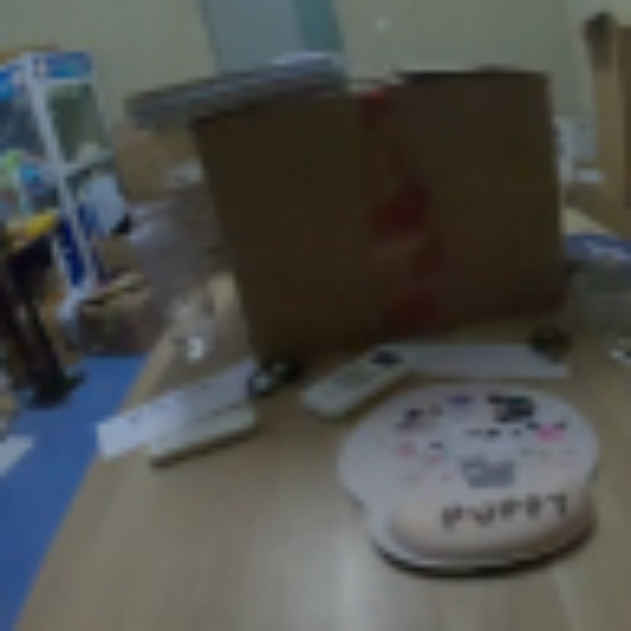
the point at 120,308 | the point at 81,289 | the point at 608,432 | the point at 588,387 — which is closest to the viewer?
the point at 608,432

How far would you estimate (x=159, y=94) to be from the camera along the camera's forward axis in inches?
24.04

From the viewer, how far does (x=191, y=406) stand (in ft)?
2.19

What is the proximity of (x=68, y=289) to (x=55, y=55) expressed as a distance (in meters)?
1.63

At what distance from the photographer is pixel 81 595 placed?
1.329 feet

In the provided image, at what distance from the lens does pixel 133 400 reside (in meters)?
0.73

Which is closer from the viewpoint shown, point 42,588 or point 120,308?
point 42,588

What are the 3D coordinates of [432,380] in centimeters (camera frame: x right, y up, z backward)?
(12.8, -6.8, -61.0)

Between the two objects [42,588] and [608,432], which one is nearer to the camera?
[42,588]

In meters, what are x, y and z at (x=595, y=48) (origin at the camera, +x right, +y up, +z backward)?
(1.231, 1.292, -2.135)

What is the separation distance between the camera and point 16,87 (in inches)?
116.79

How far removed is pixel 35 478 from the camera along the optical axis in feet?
6.51

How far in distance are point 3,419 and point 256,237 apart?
2.33m

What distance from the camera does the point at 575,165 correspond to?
3.09 m

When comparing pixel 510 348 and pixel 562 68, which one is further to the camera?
pixel 562 68

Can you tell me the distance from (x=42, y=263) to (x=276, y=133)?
9.649 feet

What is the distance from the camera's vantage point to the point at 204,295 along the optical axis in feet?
2.56

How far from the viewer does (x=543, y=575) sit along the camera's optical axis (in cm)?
33.9

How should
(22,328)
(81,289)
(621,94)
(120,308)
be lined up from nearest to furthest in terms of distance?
(621,94)
(22,328)
(120,308)
(81,289)

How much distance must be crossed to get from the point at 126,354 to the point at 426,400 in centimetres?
263.2

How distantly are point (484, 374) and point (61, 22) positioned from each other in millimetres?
4364

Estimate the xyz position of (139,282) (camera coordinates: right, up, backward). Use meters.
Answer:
(-0.998, 0.217, -3.177)

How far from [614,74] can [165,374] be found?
6.990ft
